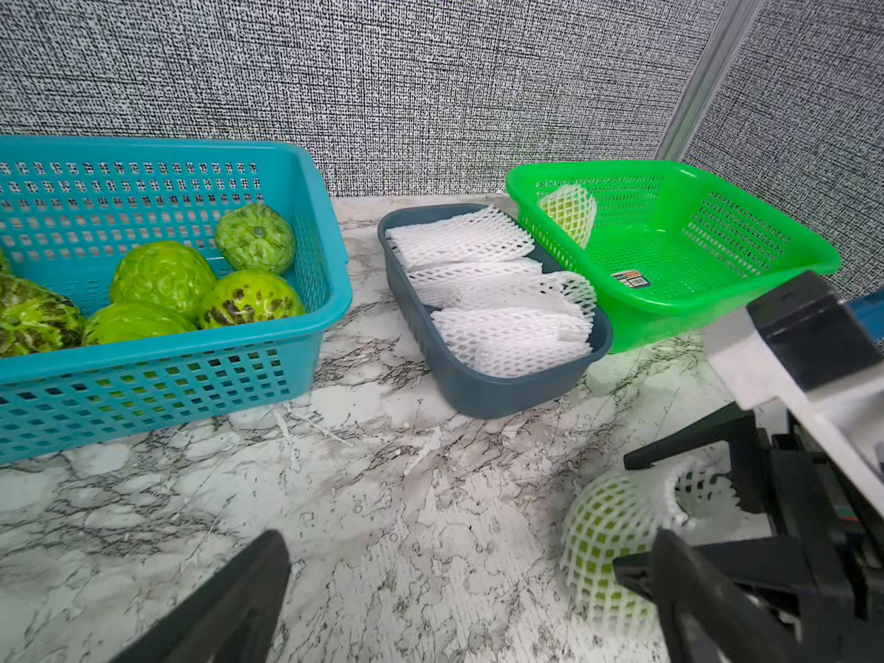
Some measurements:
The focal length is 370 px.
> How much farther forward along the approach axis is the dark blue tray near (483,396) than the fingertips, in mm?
168 mm
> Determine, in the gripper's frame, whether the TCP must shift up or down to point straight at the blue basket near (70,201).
up
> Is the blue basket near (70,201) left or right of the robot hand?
left
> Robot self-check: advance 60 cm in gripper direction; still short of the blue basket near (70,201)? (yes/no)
no
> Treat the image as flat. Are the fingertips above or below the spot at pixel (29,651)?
above
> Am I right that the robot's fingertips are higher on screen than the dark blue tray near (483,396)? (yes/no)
no
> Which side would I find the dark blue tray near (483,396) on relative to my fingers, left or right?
right
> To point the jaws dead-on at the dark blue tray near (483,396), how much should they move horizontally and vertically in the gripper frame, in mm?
right by 18 mm, down by 75 mm
